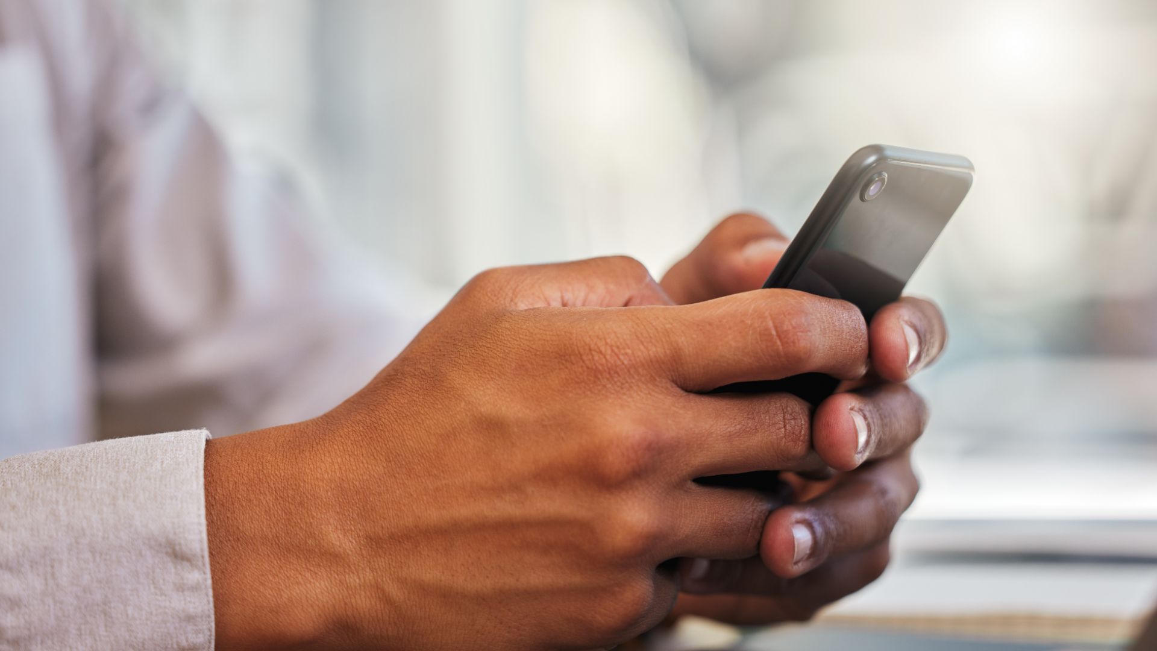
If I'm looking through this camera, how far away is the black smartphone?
about 297 millimetres
